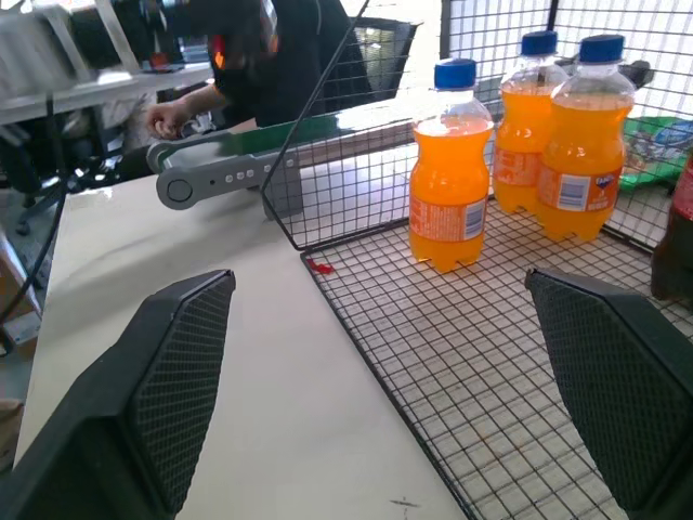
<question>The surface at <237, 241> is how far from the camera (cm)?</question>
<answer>About 43.9cm.</answer>
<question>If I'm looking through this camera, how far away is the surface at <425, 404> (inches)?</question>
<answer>About 10.1in.</answer>
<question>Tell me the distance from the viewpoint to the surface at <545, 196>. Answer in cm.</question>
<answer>About 36.9cm.</answer>
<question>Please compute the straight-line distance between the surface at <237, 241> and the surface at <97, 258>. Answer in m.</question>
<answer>About 0.146m.</answer>
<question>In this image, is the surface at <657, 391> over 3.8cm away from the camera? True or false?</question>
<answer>True.</answer>
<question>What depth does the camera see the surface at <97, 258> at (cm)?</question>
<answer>About 43.8cm.</answer>
